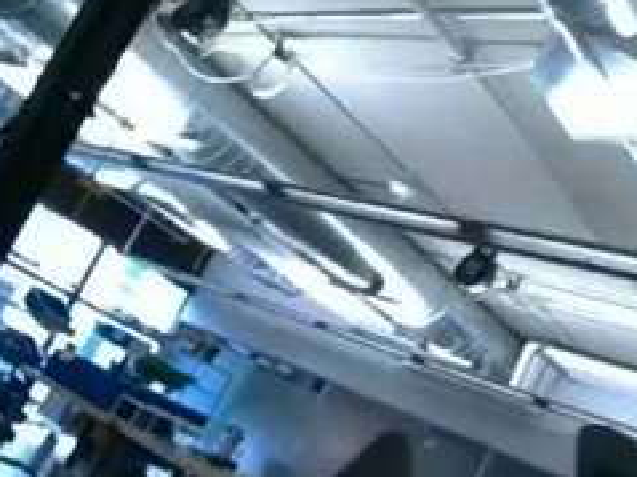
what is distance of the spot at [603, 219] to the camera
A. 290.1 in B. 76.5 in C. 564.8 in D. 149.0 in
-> D
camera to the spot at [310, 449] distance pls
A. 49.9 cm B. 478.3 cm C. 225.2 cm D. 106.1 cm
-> B
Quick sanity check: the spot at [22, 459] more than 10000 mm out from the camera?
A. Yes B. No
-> B
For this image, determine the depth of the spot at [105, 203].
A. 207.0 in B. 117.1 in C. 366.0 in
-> A
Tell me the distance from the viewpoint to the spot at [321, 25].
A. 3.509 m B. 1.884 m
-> A
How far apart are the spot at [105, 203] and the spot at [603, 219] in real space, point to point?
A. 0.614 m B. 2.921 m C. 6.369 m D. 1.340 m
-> B
